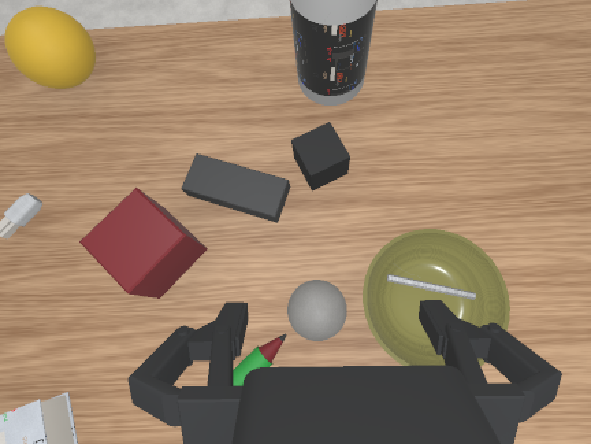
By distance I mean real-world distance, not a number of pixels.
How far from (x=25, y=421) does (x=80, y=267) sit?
0.111 metres

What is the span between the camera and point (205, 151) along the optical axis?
1.097 ft

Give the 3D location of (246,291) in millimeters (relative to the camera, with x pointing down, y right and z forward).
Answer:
(55, -38, 300)

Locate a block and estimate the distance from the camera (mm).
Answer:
(320, 155), 288 mm

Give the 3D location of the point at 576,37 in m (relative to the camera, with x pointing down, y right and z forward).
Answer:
(-0.170, 0.260, 0.338)

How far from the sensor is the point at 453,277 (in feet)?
0.937

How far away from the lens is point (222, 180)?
30.6cm

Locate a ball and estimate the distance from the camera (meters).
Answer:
(316, 310), 0.250 meters

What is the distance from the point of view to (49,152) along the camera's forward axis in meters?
0.345

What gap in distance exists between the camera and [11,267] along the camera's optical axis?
0.319 m

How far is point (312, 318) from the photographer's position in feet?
0.820

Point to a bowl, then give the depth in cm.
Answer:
[437,267], 28.9 cm

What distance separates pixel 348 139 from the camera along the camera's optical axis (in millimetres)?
328

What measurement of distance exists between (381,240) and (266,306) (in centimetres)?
10.5

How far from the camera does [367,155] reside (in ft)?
1.057
